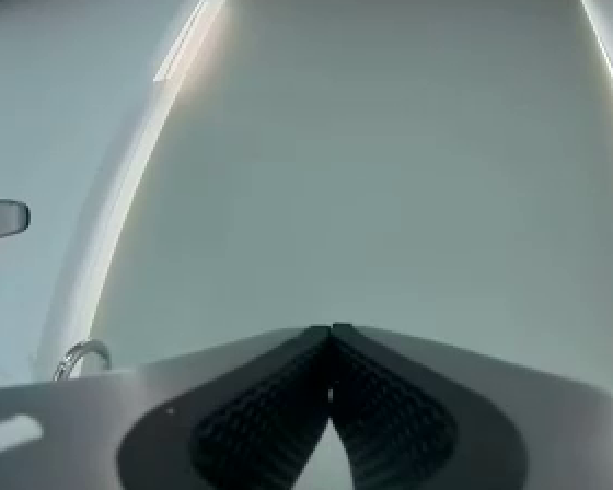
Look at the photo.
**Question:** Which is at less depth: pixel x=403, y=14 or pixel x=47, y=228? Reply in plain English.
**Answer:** Pretty sure it's pixel x=47, y=228.

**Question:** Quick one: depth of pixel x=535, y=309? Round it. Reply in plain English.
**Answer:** 70 centimeters, roughly.

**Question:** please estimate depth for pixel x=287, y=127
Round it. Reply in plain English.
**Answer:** About 93 centimeters.

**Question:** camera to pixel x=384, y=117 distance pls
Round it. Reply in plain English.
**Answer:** 88 centimeters, roughly.

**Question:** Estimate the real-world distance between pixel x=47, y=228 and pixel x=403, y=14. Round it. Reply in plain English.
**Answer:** Looks like 136 centimeters.

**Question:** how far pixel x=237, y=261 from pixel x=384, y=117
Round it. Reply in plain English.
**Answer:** Roughly 57 centimeters in a straight line.

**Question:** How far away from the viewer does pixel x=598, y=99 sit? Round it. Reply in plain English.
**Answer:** About 77 centimeters from the camera.

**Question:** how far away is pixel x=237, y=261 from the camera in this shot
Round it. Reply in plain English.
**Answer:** Its depth is about 85 centimeters.

